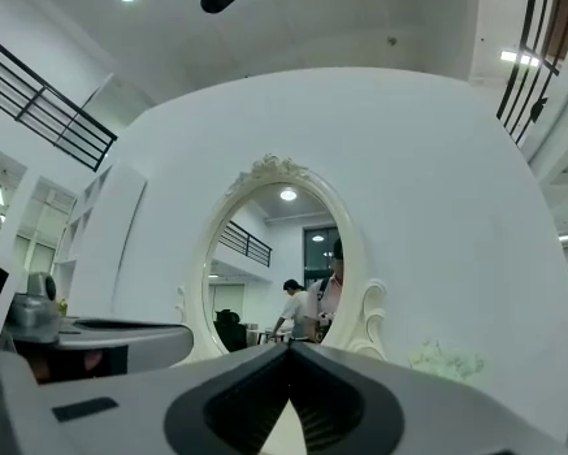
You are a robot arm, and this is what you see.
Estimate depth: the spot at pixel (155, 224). 35.9 inches or so.
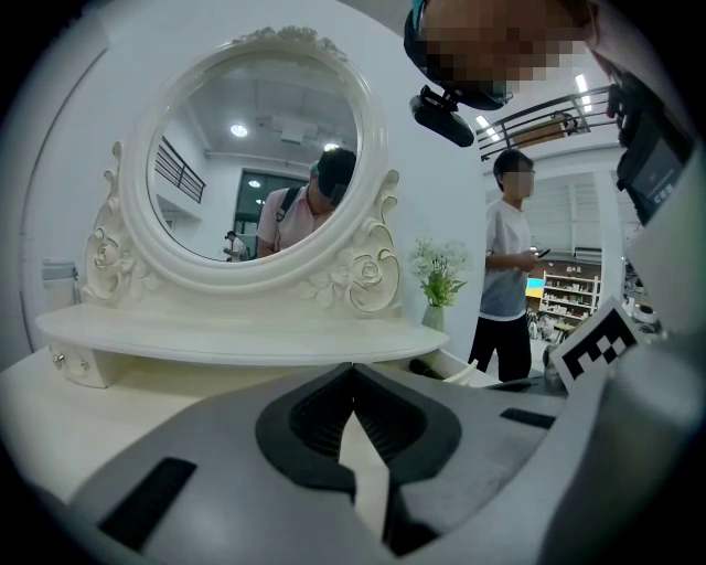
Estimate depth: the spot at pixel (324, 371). 3.7 inches or so.
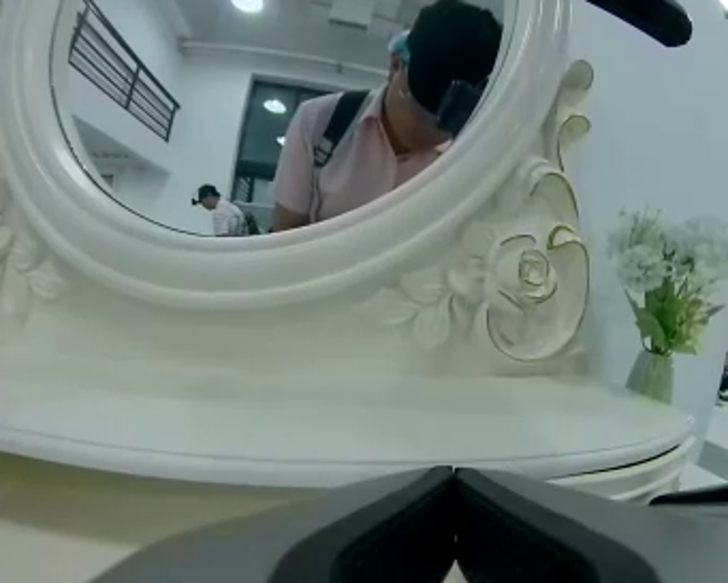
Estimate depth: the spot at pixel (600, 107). 11.4 inches or so.
